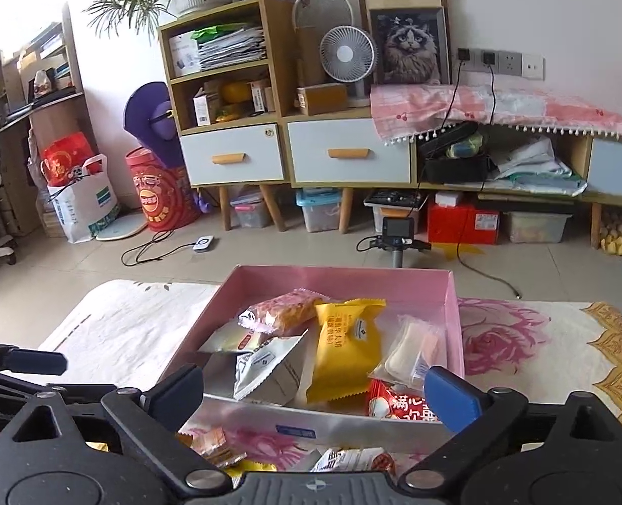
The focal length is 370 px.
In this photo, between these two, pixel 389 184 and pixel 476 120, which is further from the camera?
pixel 389 184

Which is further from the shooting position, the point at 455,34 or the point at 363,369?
the point at 455,34

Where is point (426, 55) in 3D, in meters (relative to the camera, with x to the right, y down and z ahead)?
(0.383, -0.671, 1.094)

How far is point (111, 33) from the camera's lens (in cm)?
133.3

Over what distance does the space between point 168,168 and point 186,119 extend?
0.743 feet

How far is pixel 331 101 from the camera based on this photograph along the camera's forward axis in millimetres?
1062

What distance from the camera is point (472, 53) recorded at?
1.041 m

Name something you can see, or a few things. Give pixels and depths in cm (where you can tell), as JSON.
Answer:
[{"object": "white packet", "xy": [271, 368], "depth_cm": 28.2}, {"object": "pale clear-wrapped pastry", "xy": [412, 353]}, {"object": "pink box", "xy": [351, 275], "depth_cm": 41.8}, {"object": "red packet", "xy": [399, 406], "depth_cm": 26.3}, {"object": "orange-pink biscuit pack", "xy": [283, 315], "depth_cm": 36.0}, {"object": "yellow packet", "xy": [346, 348], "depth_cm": 31.6}]

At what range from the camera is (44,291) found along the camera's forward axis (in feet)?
4.149

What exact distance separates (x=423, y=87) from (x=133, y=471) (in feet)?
3.898

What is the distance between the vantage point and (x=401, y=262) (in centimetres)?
98.7

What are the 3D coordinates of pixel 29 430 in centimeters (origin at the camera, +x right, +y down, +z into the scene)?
(-6.7, 4.0, 6.1)

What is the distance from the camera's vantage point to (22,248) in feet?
5.606

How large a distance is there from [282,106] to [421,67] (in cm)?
49.5

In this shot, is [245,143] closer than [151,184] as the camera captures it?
Yes

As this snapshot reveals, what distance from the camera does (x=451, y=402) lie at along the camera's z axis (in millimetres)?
99

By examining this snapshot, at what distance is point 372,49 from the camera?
1.010 meters

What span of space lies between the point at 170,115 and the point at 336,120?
630 mm
